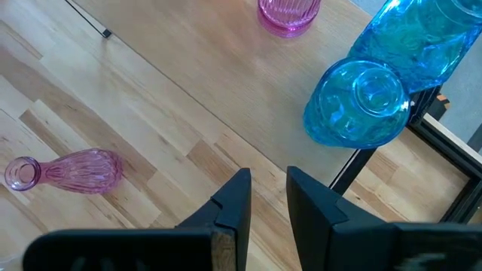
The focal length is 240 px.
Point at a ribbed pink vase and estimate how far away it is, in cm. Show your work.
Location: (285, 15)
Opposite edges: (259, 18), (313, 18)
Span in the image = 313 - 259 = 54 px
True span ≈ 5.6 cm
Distance from the camera = focal length · true span / span in the image = 240 · 5.6 / 54 = 24.9 cm
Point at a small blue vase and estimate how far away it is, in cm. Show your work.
Location: (357, 110)
Opposite edges: (353, 147), (361, 58)
Span in the image = √((361 - 353)² + (147 - 58)²) = 89 px
True span ≈ 6.3 cm
Distance from the camera = focal length · true span / span in the image = 240 · 6.3 / 89 = 17.0 cm
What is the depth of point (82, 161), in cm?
31.1
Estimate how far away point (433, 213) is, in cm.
38.9
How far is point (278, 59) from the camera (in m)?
0.262
